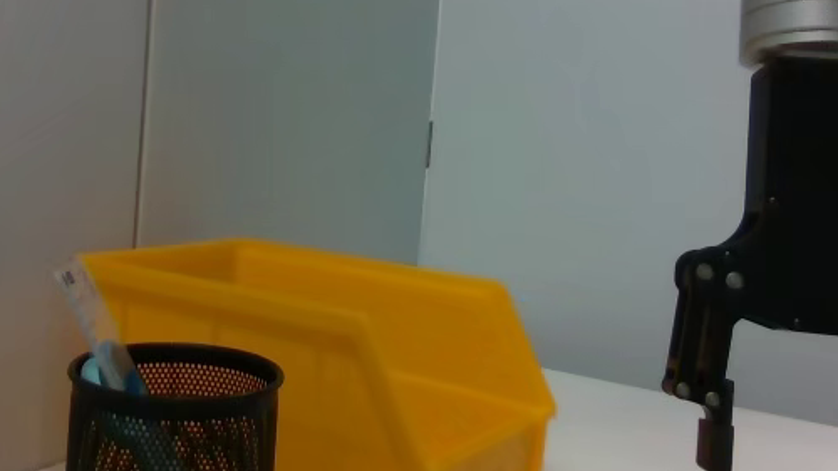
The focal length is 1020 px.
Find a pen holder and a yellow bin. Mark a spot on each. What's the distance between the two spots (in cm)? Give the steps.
Pen holder: at (170, 466), depth ~ 36.1 cm
Yellow bin: at (401, 331), depth ~ 57.5 cm
Gap in the image plane ~ 10.4 cm
Depth gap = 57.5 - 36.1 = 21.4 cm
Total distance = sqrt(gap in the image plane**2 + depth gap**2) = sqrt(10.4**2 + 21.4**2) = 23.8 cm
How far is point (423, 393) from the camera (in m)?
0.563
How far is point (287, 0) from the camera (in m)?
0.728
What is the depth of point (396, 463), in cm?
43.4
